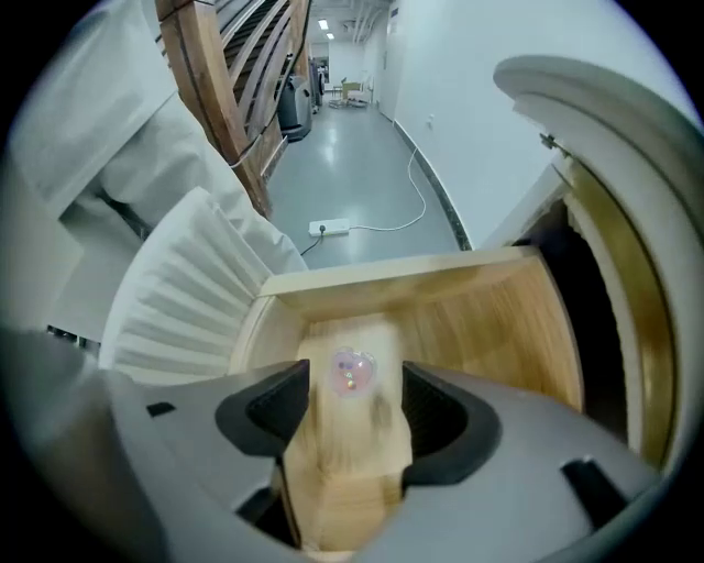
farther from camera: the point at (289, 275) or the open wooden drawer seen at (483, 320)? the open wooden drawer seen at (483, 320)
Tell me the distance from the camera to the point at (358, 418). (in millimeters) 152 mm
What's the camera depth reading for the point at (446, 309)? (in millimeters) 203 mm
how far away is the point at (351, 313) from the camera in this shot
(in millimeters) 193 mm
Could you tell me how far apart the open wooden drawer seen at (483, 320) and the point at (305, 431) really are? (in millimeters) 264 mm
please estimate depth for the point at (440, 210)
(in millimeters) 1094 mm
